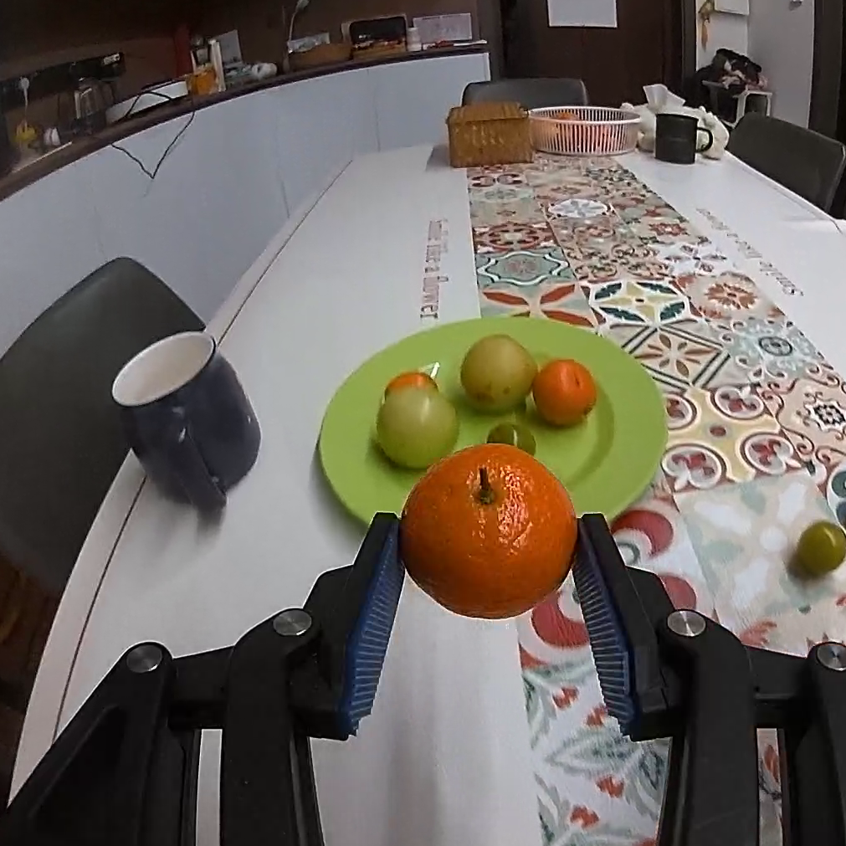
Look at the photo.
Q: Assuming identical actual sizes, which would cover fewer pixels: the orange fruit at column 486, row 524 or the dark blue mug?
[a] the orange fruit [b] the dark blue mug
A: [b] the dark blue mug
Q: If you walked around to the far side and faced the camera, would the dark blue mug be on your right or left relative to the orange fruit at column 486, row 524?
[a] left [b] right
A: [b] right
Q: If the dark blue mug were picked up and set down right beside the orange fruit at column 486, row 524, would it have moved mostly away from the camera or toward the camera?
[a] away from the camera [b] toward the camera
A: [b] toward the camera
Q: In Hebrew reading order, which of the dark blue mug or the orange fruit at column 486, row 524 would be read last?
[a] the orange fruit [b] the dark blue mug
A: [b] the dark blue mug
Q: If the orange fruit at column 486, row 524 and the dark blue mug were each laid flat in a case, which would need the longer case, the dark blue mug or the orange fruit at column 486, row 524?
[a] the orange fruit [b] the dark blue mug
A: [b] the dark blue mug
